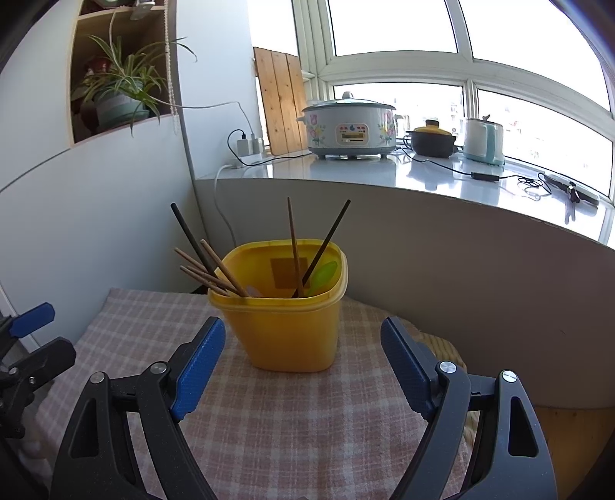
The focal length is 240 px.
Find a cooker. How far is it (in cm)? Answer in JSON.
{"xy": [349, 129], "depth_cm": 49.9}
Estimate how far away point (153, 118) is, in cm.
43.2
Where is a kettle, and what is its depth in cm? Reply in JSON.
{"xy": [482, 145], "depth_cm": 52.9}
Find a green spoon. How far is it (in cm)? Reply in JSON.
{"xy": [323, 275], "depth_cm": 27.8}
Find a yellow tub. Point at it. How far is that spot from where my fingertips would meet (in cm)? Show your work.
Where the fingertips would meet: at (305, 321), depth ≈ 12.9 cm
Yellow tub: at (286, 319), depth ≈ 21.1 cm
Ahead = object depth − fingertip depth = 21.1 − 12.9 = 8.2 cm
Right of the fingertips ≈ -1.7 cm
Down from the fingertips ≈ 2.1 cm
Total distance = √(ahead² + right² + down²) = √(8.2² + (-1.7)² + 2.1²) = 8.6 cm
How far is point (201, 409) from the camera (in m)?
0.231
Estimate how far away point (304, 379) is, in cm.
26.8
